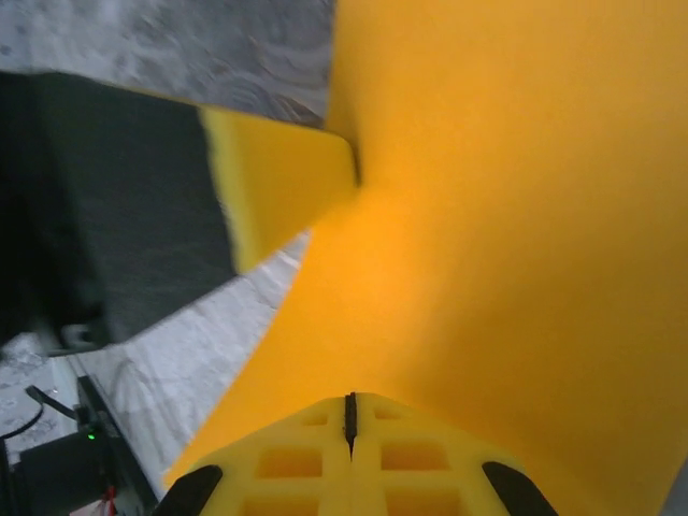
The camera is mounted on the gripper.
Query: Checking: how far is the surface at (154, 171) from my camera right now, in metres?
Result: 0.084
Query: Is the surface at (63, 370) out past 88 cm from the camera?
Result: no
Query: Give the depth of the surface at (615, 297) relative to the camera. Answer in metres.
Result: 0.072
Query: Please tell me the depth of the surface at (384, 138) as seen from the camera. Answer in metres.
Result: 0.104
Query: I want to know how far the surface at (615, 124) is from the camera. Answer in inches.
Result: 2.7
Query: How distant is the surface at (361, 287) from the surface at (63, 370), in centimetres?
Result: 56.7
